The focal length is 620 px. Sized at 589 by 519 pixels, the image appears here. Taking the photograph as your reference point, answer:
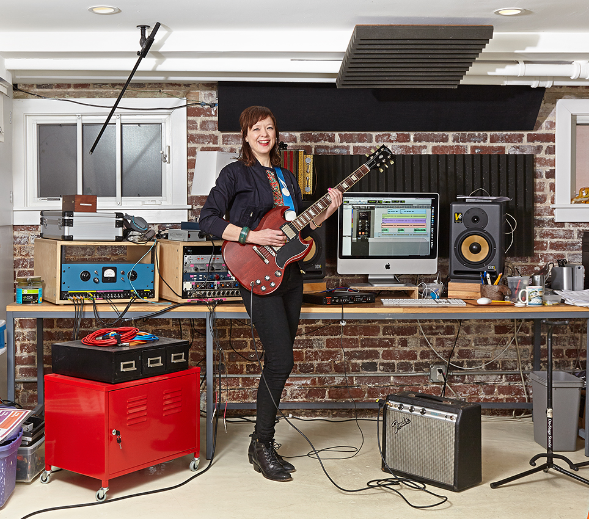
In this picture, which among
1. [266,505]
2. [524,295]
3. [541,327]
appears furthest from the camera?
[541,327]

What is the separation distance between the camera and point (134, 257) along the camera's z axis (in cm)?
357

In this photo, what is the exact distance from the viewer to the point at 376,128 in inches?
155

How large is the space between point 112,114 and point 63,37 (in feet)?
1.70

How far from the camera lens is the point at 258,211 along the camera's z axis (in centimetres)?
295

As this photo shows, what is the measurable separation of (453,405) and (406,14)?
1.95 meters

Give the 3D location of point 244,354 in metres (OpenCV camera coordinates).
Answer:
(-0.32, 0.61, 3.98)

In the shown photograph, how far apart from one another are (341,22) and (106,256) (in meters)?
1.99

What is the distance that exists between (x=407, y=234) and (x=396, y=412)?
115 cm

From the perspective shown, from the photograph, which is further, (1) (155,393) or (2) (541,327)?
(2) (541,327)

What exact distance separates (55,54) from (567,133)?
314 cm

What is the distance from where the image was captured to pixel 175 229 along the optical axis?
334 cm

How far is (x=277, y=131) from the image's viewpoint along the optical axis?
3018mm

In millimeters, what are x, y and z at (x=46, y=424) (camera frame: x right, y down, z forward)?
(-1157, 770, 2898)

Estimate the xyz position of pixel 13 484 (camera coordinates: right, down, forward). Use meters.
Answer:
(-1.23, 0.98, 2.71)

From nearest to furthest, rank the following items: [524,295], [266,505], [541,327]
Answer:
[266,505]
[524,295]
[541,327]

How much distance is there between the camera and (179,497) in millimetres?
2730

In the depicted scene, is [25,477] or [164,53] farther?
[164,53]

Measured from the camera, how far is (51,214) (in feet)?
11.0

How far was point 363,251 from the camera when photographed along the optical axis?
12.1 ft

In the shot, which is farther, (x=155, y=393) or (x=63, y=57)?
(x=63, y=57)

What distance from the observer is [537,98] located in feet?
12.9

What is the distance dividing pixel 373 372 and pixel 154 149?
2.00m
